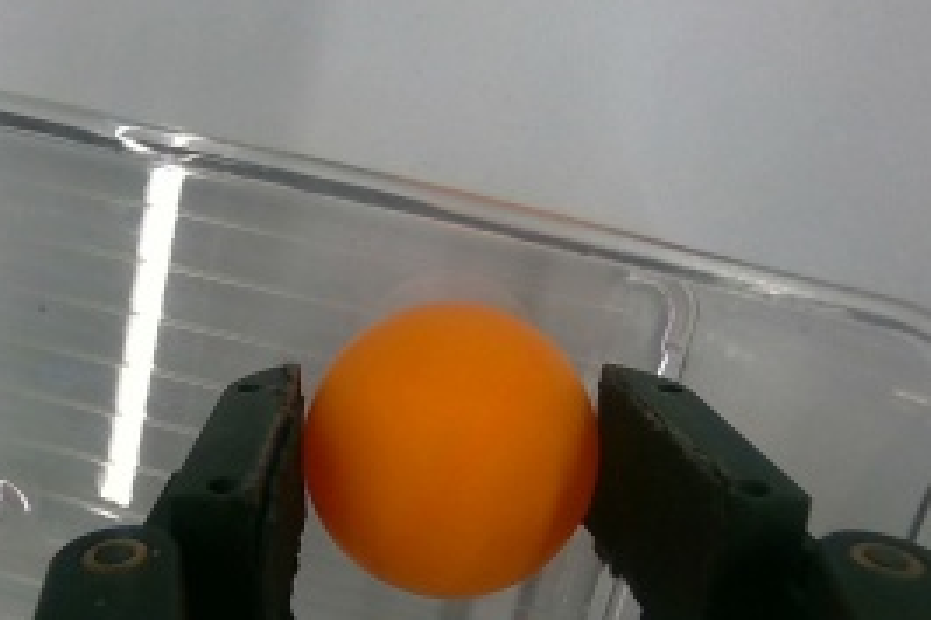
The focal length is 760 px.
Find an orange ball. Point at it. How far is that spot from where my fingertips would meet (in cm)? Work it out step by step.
Where the fingertips would meet: pixel (449, 429), depth: about 11.4 cm
Orange ball: pixel (449, 439), depth: about 8.4 cm
Forward = object depth - fingertip depth = 8.4 - 11.4 = -3.0 cm
Right of the fingertips: about -0.3 cm
Down from the fingertips: about -0.1 cm
Distance = sqrt(forward^2 + right^2 + down^2) = sqrt((-3.0)^2 + (-0.3)^2 + (-0.1)^2) = 3.0 cm
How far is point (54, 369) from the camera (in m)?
0.16
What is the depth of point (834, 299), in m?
0.14
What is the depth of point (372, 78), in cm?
14.1
